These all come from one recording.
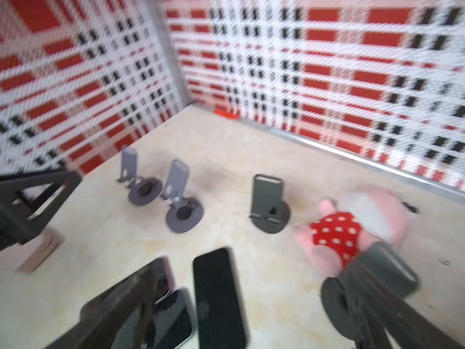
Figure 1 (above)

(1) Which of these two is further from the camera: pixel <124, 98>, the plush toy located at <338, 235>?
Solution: Pixel <124, 98>
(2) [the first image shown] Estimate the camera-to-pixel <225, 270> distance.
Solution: Approximately 0.359 m
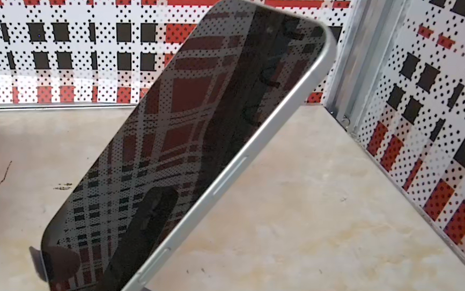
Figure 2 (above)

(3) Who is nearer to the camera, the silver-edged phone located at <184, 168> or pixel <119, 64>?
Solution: The silver-edged phone located at <184, 168>
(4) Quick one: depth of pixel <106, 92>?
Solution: Approximately 0.474 m
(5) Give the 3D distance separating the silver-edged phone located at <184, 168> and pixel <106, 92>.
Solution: Approximately 0.378 m
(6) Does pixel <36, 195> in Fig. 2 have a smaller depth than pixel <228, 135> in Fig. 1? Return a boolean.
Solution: True
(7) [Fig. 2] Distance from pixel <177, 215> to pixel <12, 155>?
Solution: Approximately 0.274 m
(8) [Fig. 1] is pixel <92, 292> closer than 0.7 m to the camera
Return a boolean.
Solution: True
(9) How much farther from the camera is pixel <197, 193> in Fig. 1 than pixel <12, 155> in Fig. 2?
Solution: 0.177 m
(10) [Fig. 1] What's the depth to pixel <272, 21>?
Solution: Approximately 0.442 m
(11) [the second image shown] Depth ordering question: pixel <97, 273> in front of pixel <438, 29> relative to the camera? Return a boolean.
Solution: True
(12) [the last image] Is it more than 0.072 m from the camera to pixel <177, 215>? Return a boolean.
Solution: True
